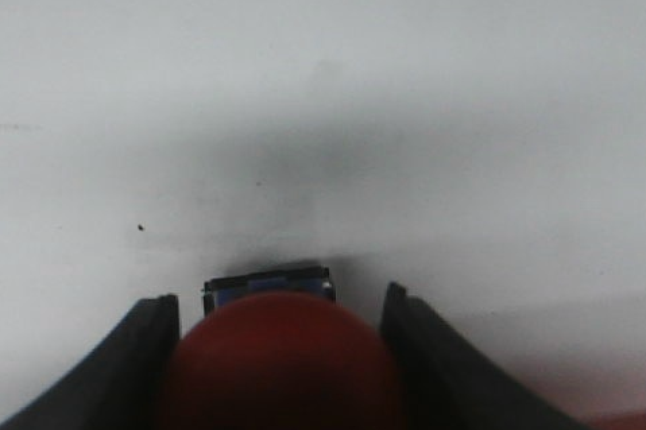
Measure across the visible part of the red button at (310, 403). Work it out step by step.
Physical span ≈ 3.6 cm
Opposite edges: (159, 403), (399, 403)
Span in the image = 399 − 159 = 240 px
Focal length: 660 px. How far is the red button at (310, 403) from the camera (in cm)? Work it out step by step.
Distance = focal length × physical span ÷ span in the image = 660 × 3.6 ÷ 240 = 9.9 cm
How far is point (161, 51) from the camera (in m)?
0.18
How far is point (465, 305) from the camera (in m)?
0.18
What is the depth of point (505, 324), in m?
0.18
